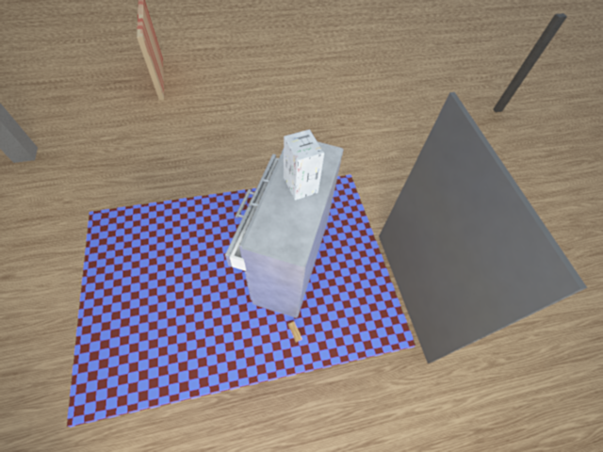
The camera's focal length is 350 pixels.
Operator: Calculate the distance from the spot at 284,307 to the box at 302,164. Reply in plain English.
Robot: The distance is about 0.54 m.
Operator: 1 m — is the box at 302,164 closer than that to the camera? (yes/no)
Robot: yes
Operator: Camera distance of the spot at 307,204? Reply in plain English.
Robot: Depth: 0.96 m.
